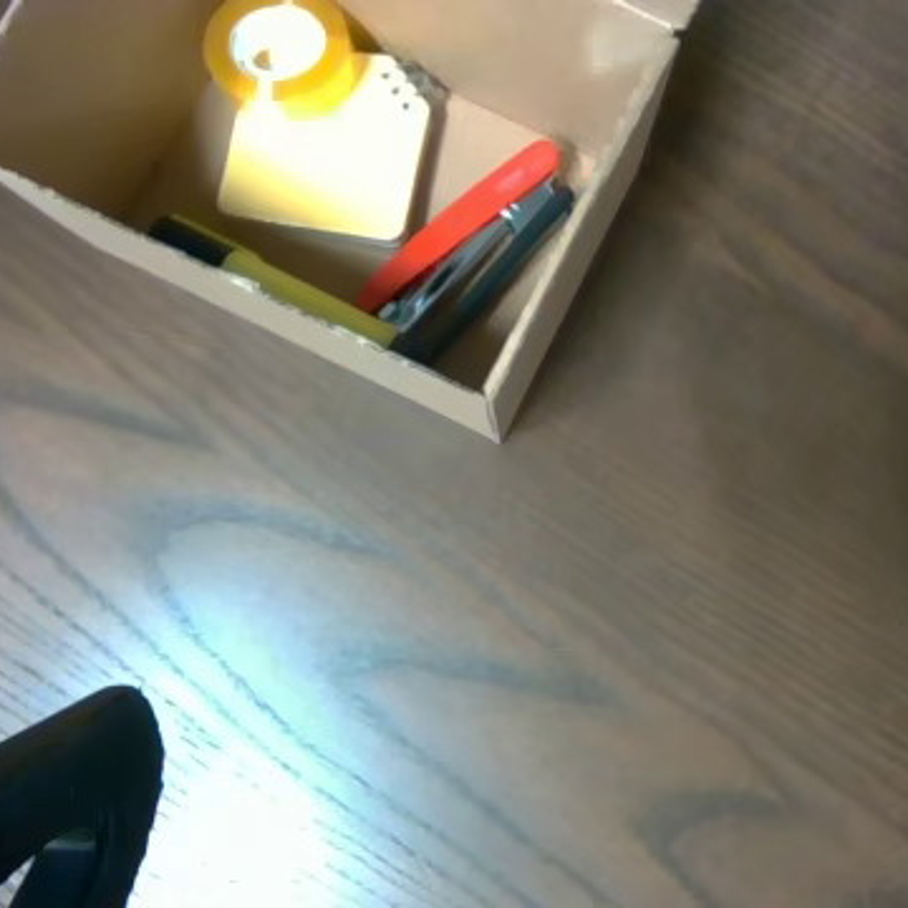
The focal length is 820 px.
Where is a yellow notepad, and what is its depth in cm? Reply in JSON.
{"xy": [319, 175], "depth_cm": 33.6}
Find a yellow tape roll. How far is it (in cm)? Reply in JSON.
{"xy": [281, 54], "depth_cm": 33.2}
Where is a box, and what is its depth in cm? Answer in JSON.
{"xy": [84, 114], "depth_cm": 29.6}
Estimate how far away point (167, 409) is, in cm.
33.7
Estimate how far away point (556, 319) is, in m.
0.312
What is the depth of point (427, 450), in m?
0.339
